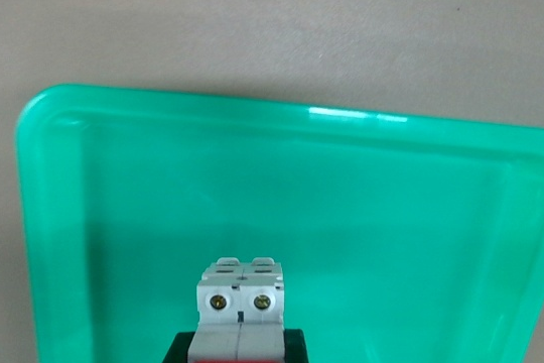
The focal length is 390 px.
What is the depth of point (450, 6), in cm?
22.5
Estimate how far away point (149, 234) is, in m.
0.271
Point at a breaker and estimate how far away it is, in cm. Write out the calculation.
Position in the image: (236, 353)
Opposite edges: (188, 353), (284, 353)
Size in the image = 284 - 188 = 96 px
True size ≈ 3.4 cm
Depth = focal length × true size / size in the image = 390 × 3.4 / 96 = 13.8 cm
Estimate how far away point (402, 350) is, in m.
0.298
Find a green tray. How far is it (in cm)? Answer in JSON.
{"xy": [415, 230], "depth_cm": 26.7}
